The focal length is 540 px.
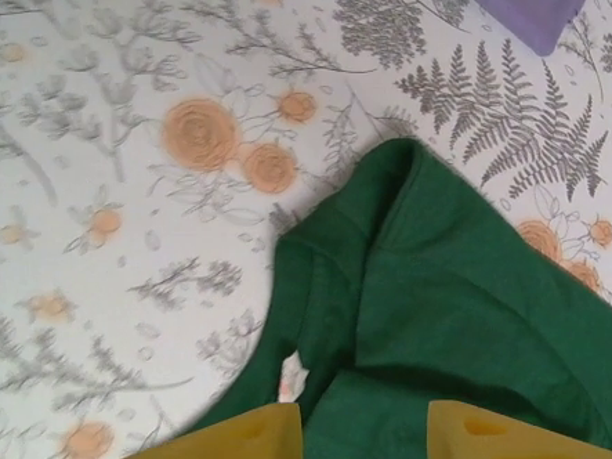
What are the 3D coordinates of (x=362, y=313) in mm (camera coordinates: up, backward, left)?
(-46, -298, -32)

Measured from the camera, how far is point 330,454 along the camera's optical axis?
0.285 meters

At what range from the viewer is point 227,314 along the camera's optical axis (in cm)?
28.9

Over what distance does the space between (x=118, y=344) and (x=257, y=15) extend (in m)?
0.192

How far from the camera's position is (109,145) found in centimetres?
28.3

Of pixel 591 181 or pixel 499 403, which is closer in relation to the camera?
pixel 499 403

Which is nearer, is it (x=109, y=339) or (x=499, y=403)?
(x=109, y=339)

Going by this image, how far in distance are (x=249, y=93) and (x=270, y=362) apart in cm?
14.7

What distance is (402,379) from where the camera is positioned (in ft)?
0.970

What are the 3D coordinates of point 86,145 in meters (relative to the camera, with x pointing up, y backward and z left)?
(0.042, -0.281, 0.110)

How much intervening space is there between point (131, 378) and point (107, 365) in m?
0.013

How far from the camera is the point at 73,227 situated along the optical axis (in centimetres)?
27.6

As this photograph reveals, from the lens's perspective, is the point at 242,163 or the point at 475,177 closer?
the point at 242,163

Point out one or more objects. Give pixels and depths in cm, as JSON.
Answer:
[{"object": "green collar", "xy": [462, 310], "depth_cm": 30.9}]

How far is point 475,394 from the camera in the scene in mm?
305

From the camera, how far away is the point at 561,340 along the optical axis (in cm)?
32.6

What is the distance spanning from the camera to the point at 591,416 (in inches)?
12.67

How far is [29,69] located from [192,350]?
0.531 feet
